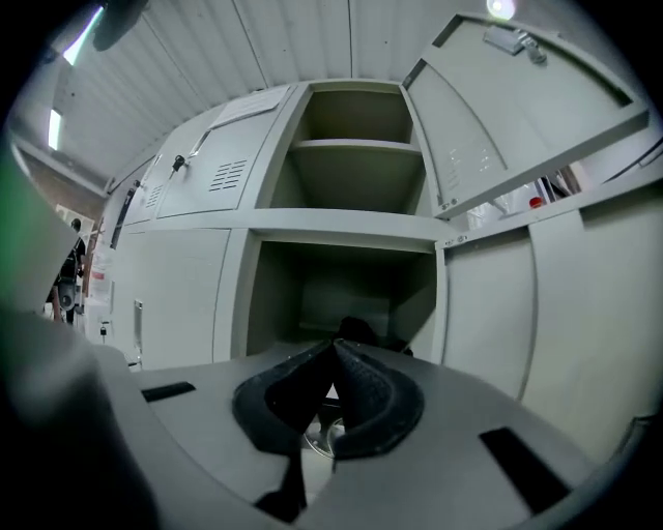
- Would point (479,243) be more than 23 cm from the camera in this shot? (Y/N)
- N
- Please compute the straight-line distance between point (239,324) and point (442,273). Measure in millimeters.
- ~260 mm
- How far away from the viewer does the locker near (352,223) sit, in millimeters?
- ~183 mm
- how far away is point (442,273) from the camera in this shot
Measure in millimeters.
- ~159 mm
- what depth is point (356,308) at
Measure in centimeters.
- ~55.4 cm
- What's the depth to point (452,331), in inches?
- ~5.6 in
